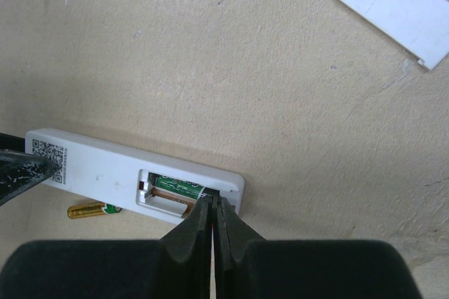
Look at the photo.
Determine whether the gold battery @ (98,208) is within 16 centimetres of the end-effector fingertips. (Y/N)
Y.

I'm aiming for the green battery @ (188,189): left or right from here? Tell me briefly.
I'm going with left.

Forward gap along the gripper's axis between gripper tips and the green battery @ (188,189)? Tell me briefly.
Estimated 1.0 centimetres.

